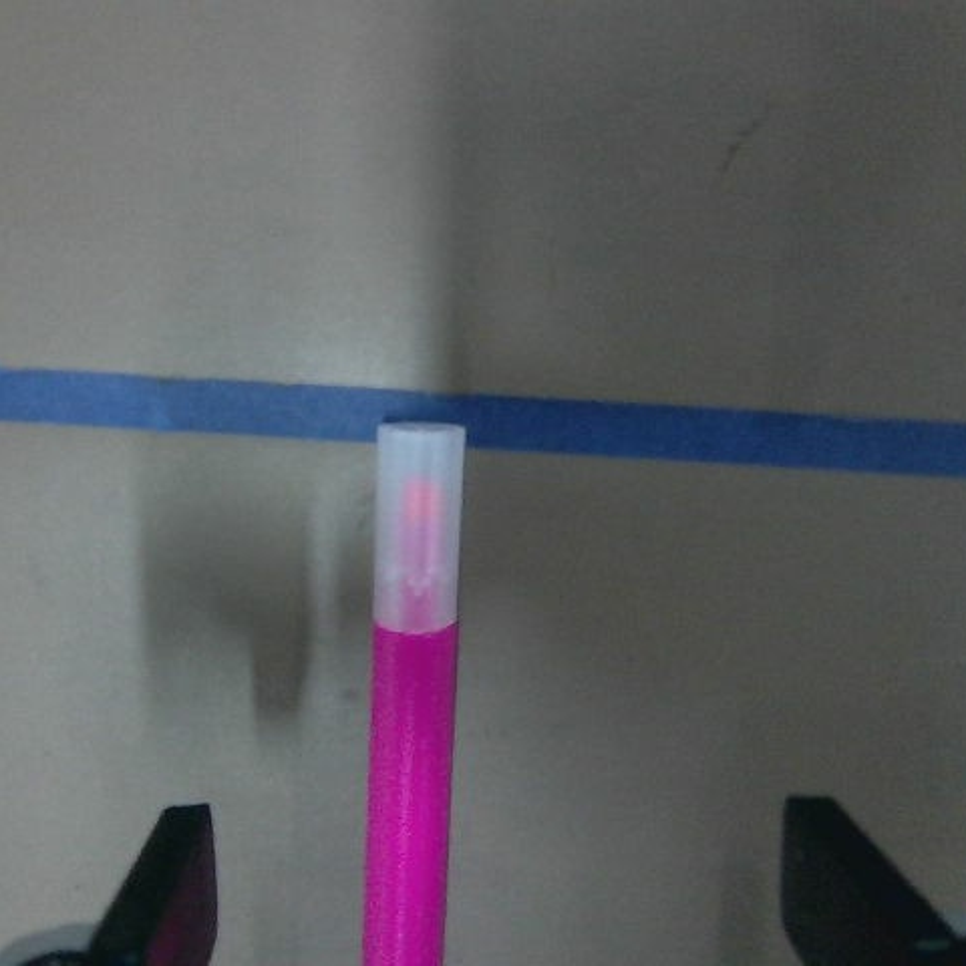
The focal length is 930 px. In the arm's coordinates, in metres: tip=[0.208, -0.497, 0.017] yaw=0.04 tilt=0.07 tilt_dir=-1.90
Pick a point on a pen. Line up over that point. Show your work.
Pen: at (415, 806)
Going straight down, the gripper lands at: (485, 751)
Error right in the image ≈ -0.013 m
Error up in the image ≈ 0.001 m
Image right, in the arm's axes = (cos(yaw), sin(yaw)) = (cos(0.04), sin(0.04)) = (0.999, 0.040)
Image up, in the arm's axes = (-sin(yaw), cos(yaw)) = (-0.040, 0.999)
Move = error right · image right + error up · image up = -0.013 · (0.999, 0.040) + 0.001 · (-0.040, 0.999) = (-0.013, 0.000) m
New position = tip + move = (0.208, -0.497) + (-0.013, 0.000) = (0.195, -0.497) m
Distance to move = √((-0.013)² + 0.000²) = 0.013 m
Lined up to begin with (within 0.02 m)? 0.013 < 0.02, so yes
